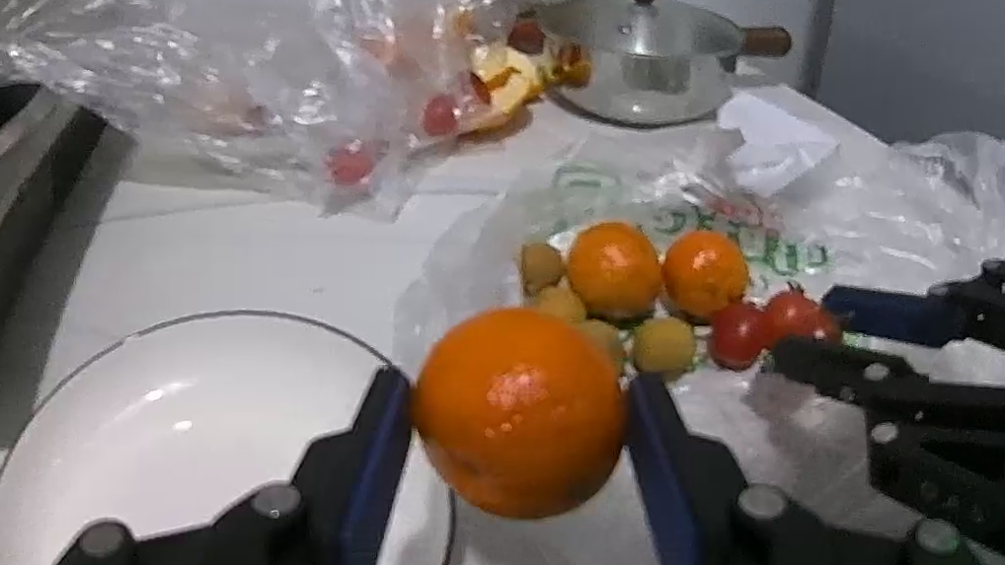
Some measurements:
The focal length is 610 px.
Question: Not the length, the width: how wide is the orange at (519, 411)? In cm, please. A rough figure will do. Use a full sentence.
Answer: The estimated width of the orange at (519, 411) is 4 centimetres.

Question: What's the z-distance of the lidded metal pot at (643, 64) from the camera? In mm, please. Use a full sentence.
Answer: Measured from the camera, the lidded metal pot at (643, 64) is 413 millimetres away.

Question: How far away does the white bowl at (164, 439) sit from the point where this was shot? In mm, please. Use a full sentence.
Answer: From where the picture was taken, the white bowl at (164, 439) is about 206 millimetres away.

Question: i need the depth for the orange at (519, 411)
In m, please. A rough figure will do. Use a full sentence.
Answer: Seen from the camera, the orange at (519, 411) lies at a depth of 0.10 metres.

